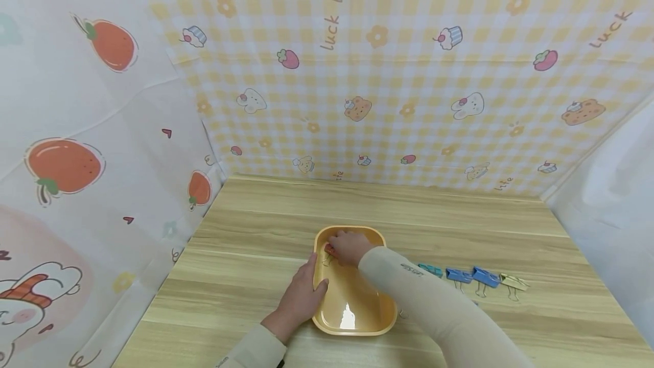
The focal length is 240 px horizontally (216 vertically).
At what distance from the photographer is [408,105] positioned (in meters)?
0.554

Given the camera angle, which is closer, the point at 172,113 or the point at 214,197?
the point at 172,113

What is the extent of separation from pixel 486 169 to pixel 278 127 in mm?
607

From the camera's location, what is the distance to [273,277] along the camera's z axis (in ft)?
1.760

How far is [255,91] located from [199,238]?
428 mm

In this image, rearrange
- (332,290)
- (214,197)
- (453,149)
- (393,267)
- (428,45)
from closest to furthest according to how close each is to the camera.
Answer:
1. (393,267)
2. (428,45)
3. (332,290)
4. (453,149)
5. (214,197)

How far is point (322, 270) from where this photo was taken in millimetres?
551

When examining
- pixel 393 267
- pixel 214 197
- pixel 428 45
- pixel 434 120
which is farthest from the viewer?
pixel 214 197

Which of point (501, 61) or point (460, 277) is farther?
point (460, 277)

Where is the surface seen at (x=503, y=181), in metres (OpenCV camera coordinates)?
(0.522, -0.009, 0.723)

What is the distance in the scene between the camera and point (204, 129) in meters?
0.632

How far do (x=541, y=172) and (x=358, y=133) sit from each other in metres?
0.542

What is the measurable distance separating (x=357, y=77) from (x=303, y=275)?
46.9 cm

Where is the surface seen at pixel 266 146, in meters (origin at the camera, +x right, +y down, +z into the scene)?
(-0.185, -0.118, 0.691)

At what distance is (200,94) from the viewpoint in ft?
1.882

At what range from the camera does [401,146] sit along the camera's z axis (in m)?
0.647

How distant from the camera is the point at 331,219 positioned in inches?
25.94

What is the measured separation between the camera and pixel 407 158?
26.68 inches

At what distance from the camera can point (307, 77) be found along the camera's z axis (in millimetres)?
523

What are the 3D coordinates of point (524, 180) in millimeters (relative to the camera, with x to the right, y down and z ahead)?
(577, -12, 710)

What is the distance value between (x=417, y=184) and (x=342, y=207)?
0.865 feet

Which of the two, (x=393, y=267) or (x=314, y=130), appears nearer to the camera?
(x=393, y=267)

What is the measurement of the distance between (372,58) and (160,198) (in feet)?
1.808
